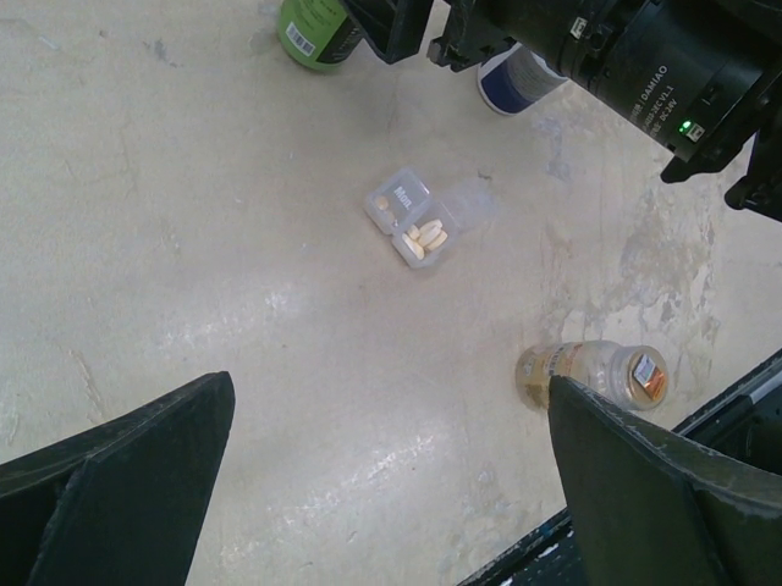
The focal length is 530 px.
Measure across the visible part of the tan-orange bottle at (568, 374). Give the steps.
Actual size ≈ 10.2 cm
Edges: (514, 373), (667, 377)
Size in the image = √((667 − 514)² + (377 − 373)²) = 153 px
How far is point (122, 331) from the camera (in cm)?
27.1
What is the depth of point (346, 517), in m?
0.313
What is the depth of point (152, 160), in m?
0.290
